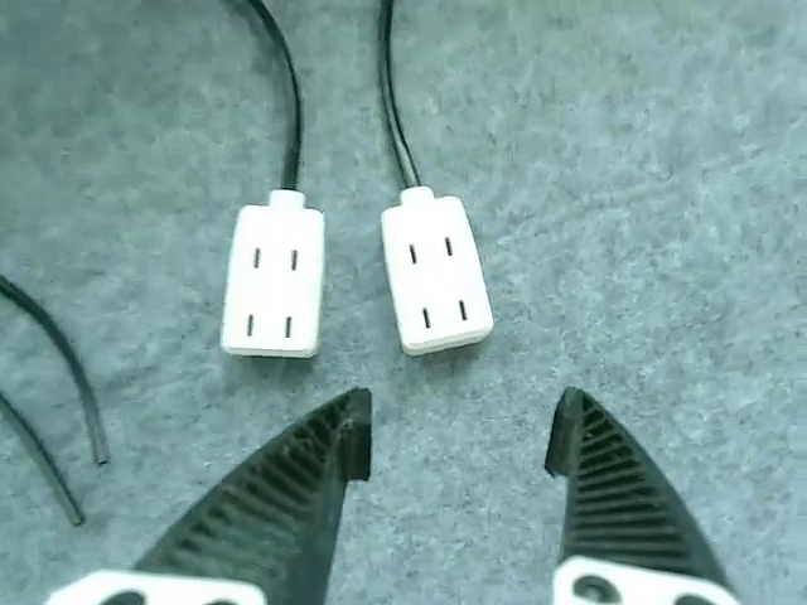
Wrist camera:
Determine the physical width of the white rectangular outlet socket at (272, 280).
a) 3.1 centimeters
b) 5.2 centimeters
a
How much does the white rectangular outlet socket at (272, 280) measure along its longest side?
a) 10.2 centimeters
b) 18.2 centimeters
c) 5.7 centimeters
c
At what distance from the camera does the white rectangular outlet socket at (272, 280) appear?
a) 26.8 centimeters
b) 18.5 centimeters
b
